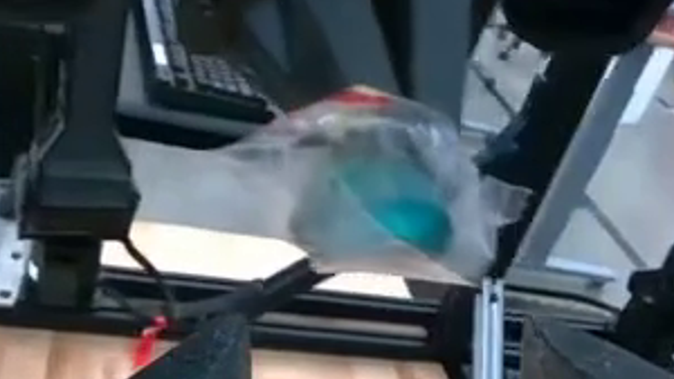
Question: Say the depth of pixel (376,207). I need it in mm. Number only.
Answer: 105

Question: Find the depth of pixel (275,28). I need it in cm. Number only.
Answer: 15.5

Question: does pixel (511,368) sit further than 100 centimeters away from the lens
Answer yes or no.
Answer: no

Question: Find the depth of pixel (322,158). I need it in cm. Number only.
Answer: 10.4

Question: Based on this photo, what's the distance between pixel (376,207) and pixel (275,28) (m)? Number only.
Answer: 0.065

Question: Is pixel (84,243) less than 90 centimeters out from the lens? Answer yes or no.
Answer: yes

